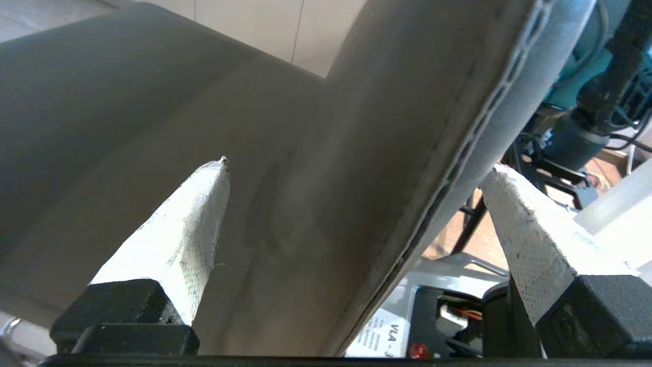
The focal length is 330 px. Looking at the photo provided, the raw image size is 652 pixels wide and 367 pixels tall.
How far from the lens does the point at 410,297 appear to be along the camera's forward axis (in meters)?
0.575

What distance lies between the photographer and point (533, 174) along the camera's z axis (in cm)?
49.0

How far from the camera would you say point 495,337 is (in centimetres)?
42.7

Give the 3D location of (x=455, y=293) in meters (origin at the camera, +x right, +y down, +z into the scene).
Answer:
(0.235, 0.193, 0.594)

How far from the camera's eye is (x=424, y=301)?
577 mm

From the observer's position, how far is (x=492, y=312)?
444 mm

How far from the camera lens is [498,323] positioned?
429 millimetres

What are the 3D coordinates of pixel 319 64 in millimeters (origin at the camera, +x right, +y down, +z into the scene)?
(-31, -534, 1425)

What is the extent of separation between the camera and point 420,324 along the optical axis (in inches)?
21.85

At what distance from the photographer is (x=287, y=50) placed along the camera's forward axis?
1.430 m

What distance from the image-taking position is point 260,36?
142.9 centimetres

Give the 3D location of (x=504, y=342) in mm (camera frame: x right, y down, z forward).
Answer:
(227, 198, 414)
